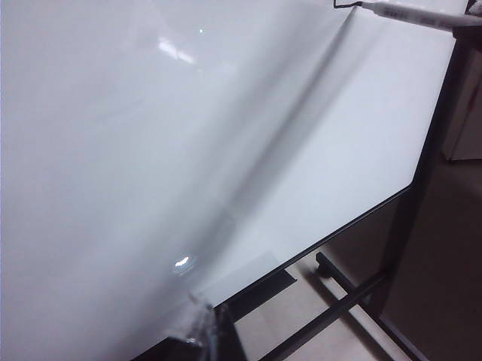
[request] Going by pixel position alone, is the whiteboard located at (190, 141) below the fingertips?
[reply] No.
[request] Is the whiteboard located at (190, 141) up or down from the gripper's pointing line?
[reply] Down.
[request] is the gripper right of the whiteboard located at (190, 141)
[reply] Yes.
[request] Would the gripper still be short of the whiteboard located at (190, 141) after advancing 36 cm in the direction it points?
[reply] No.
